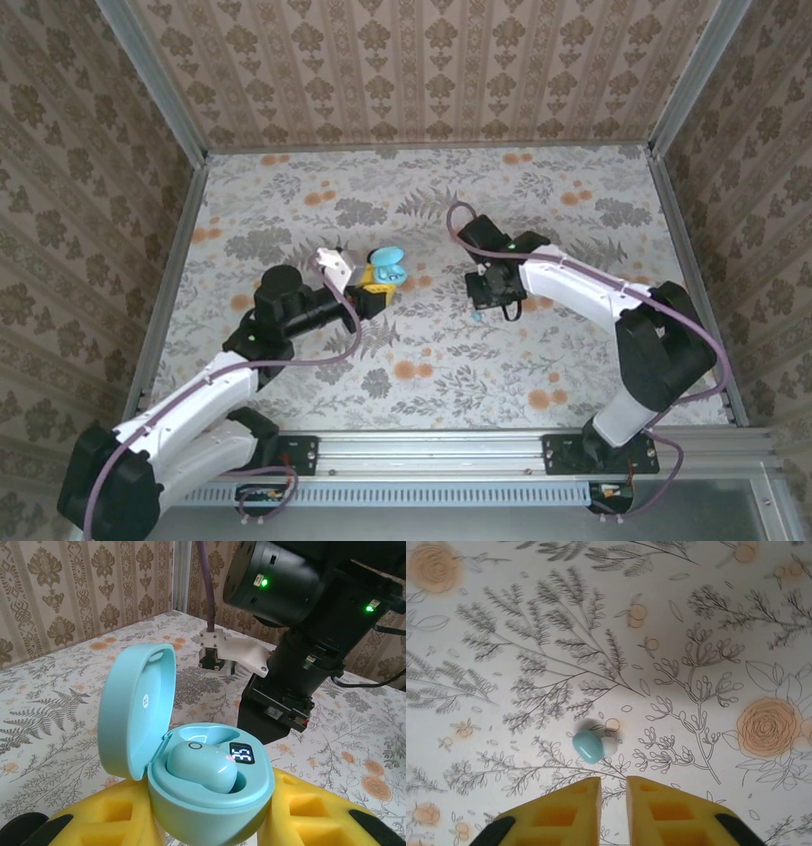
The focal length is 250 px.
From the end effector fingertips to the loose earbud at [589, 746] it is 57 millimeters.
